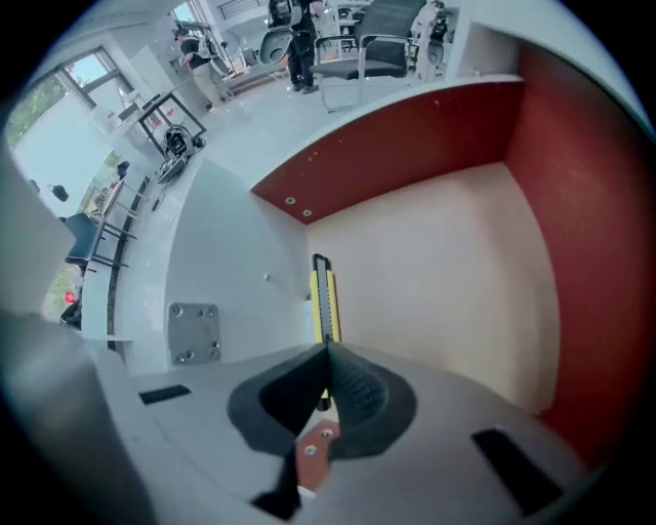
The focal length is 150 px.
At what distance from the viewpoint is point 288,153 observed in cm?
89.5

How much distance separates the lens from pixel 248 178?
87.9cm

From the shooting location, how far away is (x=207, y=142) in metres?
1.207

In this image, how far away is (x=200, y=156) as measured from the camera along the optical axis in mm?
1124
